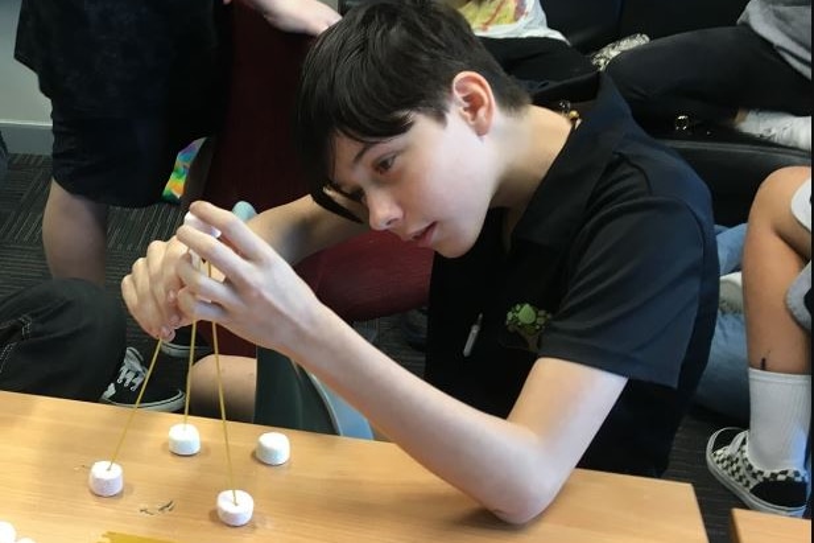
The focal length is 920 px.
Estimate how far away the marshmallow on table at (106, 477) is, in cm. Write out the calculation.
Edge pixels: (106, 460), (106, 497)
Physical size parallel to the image plane: about 3.2 cm
Size in the image = 497 - 460 = 37 px
Depth = focal length * physical size / size in the image = 920 * 3.2 / 37 = 79.6 cm
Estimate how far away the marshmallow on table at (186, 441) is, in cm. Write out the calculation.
Edge pixels: (184, 422), (184, 456)
Physical size parallel to the image plane: about 3.1 cm
Size in the image = 456 - 422 = 34 px
Depth = focal length * physical size / size in the image = 920 * 3.1 / 34 = 83.9 cm
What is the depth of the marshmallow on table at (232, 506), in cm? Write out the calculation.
Edge pixels: (215, 507), (254, 507)
Physical size parallel to the image plane: about 3.2 cm
Size in the image = 254 - 215 = 39 px
Depth = focal length * physical size / size in the image = 920 * 3.2 / 39 = 75.5 cm
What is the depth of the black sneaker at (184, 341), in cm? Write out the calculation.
Edge pixels: (161, 346), (211, 340)
Physical size parallel to the image plane: about 11.0 cm
Size in the image = sqrt((211 - 161)^2 + (346 - 340)^2) = 50 px
Depth = focal length * physical size / size in the image = 920 * 11.0 / 50 = 202.4 cm
